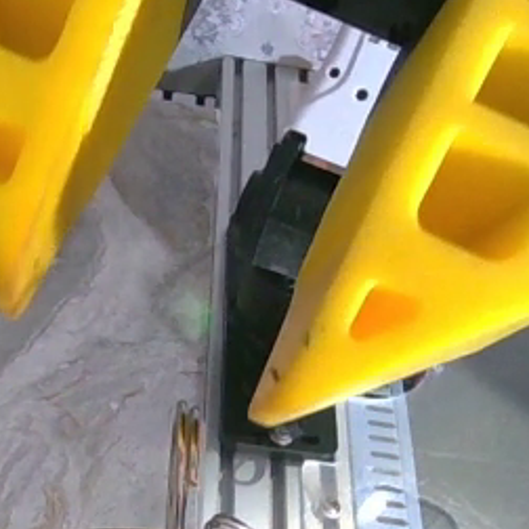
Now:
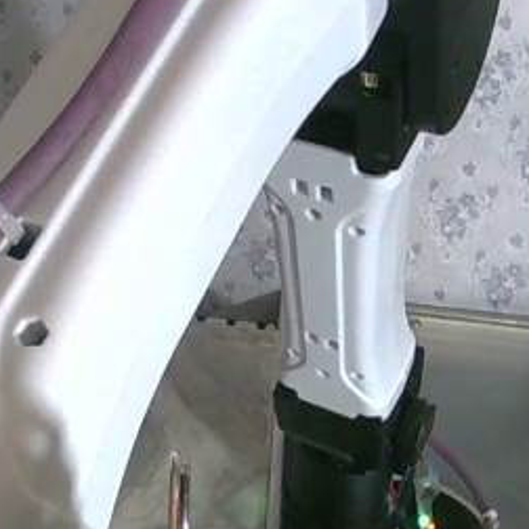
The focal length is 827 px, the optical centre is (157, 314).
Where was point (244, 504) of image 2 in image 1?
[187, 314]
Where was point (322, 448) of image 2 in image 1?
[275, 269]
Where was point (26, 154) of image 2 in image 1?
moved
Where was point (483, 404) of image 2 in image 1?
hidden
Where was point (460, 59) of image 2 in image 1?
moved
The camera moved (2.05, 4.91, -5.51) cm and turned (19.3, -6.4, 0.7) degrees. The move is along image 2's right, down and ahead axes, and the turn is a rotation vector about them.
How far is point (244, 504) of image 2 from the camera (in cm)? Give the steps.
Match in image 1: (187, 314)
Lens distortion: small
Corrected for the turn = (187, 314) rotated by (-19.3, 6.4, -0.7) degrees = (288, 605)
Parallax in y = 605 − 504 = 101 px
Pixels from centre = 605 − 314 = 291 px
Depth = (focal length × move down − pixels from centre × move ahead) ÷ parallax = (827 × 4.91 − 291 × (-5.51)) ÷ 101 = (4060.57 − (-1603.41)) ÷ 101 = 5663.98 ÷ 101 = 56.1 cm
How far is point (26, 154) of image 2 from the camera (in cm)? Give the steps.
Match in image 1: it moved, so can't triangulate
Depth by eye ≈ 16.9 cm
